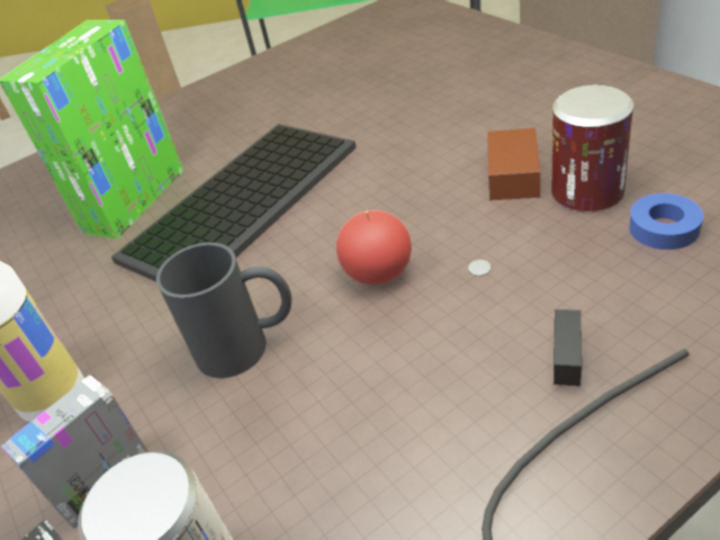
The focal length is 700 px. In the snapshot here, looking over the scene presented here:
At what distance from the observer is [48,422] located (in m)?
0.506

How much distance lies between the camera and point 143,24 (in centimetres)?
236.3

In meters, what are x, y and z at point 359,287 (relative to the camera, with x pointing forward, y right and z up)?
(0.694, -0.001, -0.017)

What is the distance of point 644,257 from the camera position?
0.660 m

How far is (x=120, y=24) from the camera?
0.784 metres

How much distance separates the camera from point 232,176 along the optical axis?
0.859 metres

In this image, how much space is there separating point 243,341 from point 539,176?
0.354 metres

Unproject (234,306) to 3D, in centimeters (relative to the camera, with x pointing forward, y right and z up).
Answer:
(59.3, -10.7, -3.1)

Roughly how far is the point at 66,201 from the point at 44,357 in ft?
0.902

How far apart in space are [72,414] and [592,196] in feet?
1.696

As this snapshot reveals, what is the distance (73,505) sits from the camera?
1.746 ft

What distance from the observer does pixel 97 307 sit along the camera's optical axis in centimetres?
73.9

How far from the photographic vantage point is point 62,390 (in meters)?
0.625

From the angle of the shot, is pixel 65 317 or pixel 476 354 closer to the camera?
pixel 476 354

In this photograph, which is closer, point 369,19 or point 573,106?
point 573,106

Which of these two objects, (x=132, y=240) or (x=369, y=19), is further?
(x=369, y=19)

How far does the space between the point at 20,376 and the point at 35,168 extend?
1.643 feet
